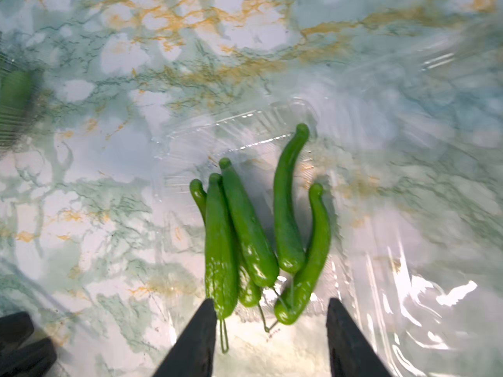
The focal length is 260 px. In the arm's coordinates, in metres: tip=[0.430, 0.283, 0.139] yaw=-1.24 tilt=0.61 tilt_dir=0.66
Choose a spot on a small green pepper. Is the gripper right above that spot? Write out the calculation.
Small green pepper: at (292, 303)
Where the gripper would land: (292, 256)
Offset right in the picture ≈ -0.001 m
Offset up in the picture ≈ -0.034 m
Picture right, in the arm's axes = (cos(yaw), sin(yaw)) = (cos(-1.24), sin(-1.24)) = (0.325, -0.946)
Picture up, in the arm's axes = (-sin(yaw), cos(yaw)) = (0.946, 0.325)
Move = offset right * picture right + offset up * picture up = -0.001 * (0.325, -0.946) + (-0.034) * (0.946, 0.325) = (-0.032, -0.010) m
Target = tip + move = (0.430, 0.283) + (-0.032, -0.010) = (0.398, 0.273) m
Length of the move = sqrt((-0.032)^2 + (-0.010)^2) = 0.034 m
Lined up (within 0.02 m)? 0.034 >= 0.02, so no
